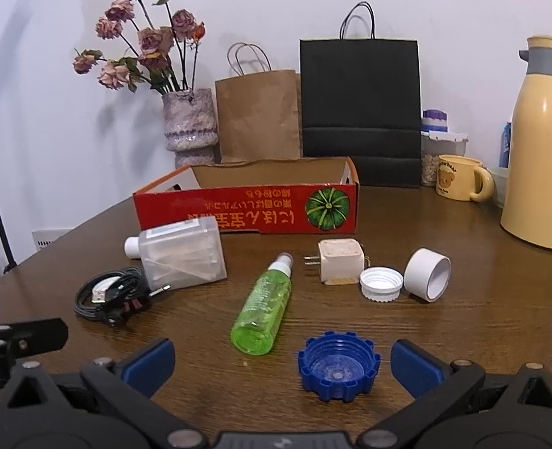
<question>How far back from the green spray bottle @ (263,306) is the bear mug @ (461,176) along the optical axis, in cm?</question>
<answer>Relative to the camera, the bear mug @ (461,176) is deeper than the green spray bottle @ (263,306) by 31.8 cm.</answer>
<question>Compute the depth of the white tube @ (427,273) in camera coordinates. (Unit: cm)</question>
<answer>From the lens, the white tube @ (427,273) is about 26.4 cm away.</answer>
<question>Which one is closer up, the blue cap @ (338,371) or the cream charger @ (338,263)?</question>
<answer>Between the cream charger @ (338,263) and the blue cap @ (338,371), the nearer to the camera turns out to be the blue cap.</answer>
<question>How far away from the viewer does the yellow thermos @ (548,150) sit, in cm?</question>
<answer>The yellow thermos @ (548,150) sits 32.8 cm from the camera.</answer>
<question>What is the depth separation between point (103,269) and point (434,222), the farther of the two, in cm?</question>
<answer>Seen from the camera, point (434,222) lies further off than point (103,269) by about 7.4 cm.</answer>
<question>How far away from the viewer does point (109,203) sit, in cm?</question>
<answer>The camera is separated from point (109,203) by 102.3 cm.</answer>
